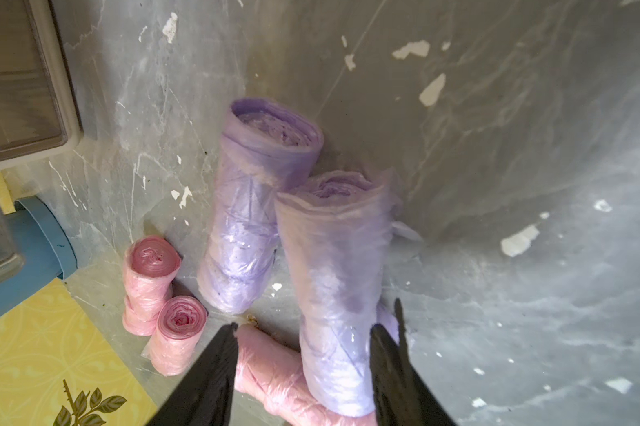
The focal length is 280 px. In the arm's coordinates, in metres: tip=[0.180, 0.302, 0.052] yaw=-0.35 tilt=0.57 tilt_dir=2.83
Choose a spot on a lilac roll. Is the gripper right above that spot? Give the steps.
Lilac roll: at (270, 141)
Where the gripper would land: (316, 311)
Error right in the image ~ -0.024 m
Error up in the image ~ 0.057 m
Image right, in the arm's axes = (cos(yaw), sin(yaw)) = (cos(-0.35), sin(-0.35)) = (0.939, -0.343)
Image up, in the arm's axes = (-sin(yaw), cos(yaw)) = (0.343, 0.939)
Move = error right * image right + error up * image up = -0.024 * (0.939, -0.343) + 0.057 * (0.343, 0.939) = (-0.003, 0.062) m
New position = tip + move = (0.180, 0.302) + (-0.003, 0.062) = (0.177, 0.364) m
Length of the move = sqrt((-0.003)**2 + 0.062**2) = 0.062 m
Lined up (within 0.02 m)? 0.062 >= 0.02, so no
